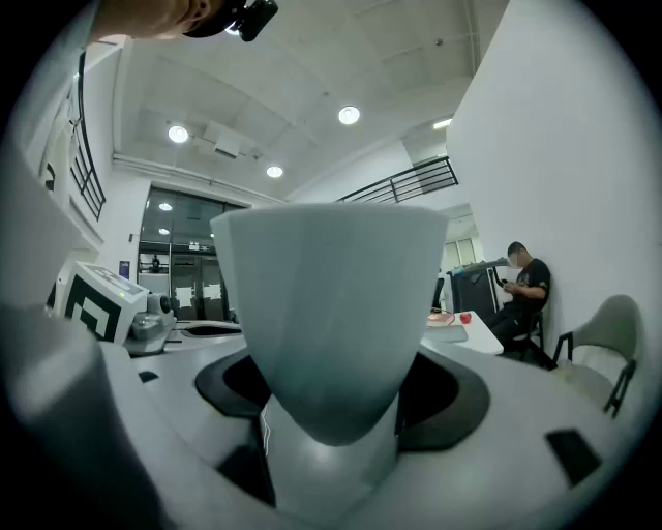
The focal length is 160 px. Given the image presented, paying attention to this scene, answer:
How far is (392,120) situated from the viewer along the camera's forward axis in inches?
140.00

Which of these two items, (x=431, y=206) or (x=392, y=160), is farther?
(x=392, y=160)

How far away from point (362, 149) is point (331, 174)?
143.8 centimetres

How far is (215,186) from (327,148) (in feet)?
13.664

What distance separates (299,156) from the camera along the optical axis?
544.8 cm

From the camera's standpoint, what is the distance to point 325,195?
526.6 cm

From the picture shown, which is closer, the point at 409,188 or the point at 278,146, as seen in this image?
the point at 409,188

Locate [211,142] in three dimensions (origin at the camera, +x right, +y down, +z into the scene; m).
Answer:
(-3.677, -3.517, 3.226)

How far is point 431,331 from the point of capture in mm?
880

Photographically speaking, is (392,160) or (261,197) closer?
(392,160)

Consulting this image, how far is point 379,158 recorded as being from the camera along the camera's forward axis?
4.174 m

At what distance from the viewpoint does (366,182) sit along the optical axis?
4364mm

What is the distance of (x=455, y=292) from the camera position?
7.543ft

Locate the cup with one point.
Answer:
[326, 299]

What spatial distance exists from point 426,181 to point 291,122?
4.333 meters

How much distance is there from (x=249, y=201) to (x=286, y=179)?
1.837 metres

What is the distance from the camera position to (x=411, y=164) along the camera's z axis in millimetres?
3608

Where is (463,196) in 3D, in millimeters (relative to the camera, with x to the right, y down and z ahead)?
(2812, -1416, 2709)
